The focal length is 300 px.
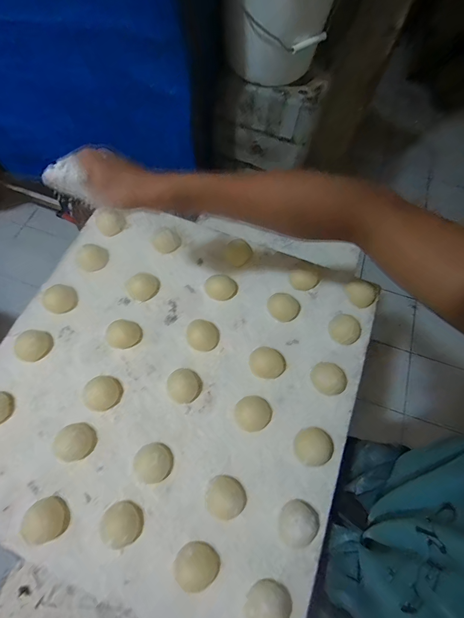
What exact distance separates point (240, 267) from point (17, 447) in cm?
45.4

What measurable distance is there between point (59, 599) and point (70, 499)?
0.600 feet

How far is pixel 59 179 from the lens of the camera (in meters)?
0.31

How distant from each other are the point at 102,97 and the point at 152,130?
0.456 feet

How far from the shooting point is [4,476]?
1.414 ft

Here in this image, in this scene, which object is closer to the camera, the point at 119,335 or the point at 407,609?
the point at 407,609

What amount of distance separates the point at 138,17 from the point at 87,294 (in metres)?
0.59

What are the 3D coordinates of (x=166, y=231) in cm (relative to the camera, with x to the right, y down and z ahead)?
(-12.4, -14.6, 56.5)

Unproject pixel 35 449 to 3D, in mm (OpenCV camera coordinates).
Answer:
(-291, 208, 445)

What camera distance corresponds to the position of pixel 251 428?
0.46 meters

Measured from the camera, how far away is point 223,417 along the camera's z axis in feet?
1.52

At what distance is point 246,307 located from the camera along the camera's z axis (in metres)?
0.53

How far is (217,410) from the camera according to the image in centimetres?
46.7

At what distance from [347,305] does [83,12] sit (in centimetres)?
81.9

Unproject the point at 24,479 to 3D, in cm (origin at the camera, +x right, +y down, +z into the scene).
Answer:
(-29.7, 24.4, 43.0)

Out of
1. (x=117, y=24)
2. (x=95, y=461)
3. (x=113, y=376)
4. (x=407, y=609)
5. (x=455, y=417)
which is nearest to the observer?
(x=407, y=609)

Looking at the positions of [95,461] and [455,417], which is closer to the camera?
[95,461]

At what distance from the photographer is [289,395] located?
1.575ft

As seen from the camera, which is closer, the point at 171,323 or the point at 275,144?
the point at 171,323

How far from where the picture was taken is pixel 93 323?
20.68 inches

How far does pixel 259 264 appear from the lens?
0.56m

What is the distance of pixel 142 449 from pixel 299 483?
23.2 centimetres

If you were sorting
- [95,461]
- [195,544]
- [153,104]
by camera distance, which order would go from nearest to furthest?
[195,544] → [95,461] → [153,104]
